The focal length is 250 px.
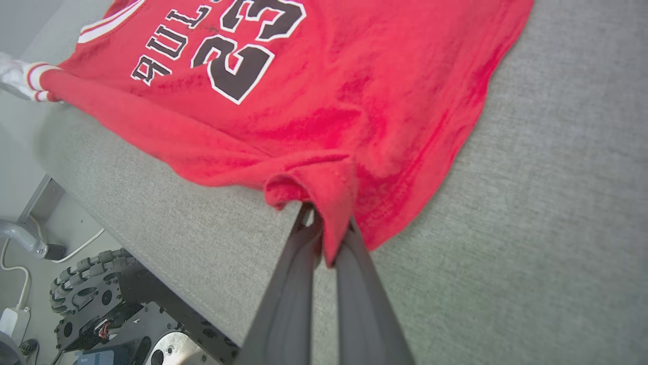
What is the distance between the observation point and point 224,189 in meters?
0.168

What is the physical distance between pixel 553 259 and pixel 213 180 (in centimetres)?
18.7

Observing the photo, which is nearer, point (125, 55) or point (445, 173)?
point (445, 173)

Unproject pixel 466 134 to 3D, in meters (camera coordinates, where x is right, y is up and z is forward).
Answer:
(0.074, 0.023, 0.128)

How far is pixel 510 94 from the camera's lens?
0.128 meters

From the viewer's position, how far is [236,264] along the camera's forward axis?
155 mm

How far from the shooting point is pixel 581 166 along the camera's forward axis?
0.357 ft

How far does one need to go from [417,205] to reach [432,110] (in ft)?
0.174

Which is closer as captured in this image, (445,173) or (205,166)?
(445,173)

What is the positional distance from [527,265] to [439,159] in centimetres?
6.1

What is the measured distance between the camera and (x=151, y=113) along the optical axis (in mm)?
187

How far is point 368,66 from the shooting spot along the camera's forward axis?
15.1cm

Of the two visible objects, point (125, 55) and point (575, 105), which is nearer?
point (575, 105)

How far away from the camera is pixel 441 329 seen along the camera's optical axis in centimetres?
11.0

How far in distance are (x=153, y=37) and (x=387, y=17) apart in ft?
0.752

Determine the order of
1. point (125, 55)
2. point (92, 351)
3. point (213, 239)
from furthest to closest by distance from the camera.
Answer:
point (92, 351), point (125, 55), point (213, 239)

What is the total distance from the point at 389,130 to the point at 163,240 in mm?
177

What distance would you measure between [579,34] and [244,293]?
0.241m

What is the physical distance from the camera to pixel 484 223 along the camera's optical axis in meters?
0.115

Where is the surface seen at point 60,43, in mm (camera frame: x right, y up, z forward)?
(-381, 197, 337)

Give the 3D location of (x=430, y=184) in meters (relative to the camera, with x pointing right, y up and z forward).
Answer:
(0.055, -0.003, 0.126)

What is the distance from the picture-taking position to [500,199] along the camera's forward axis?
0.380 ft

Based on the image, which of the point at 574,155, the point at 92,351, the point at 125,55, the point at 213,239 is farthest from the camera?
the point at 92,351
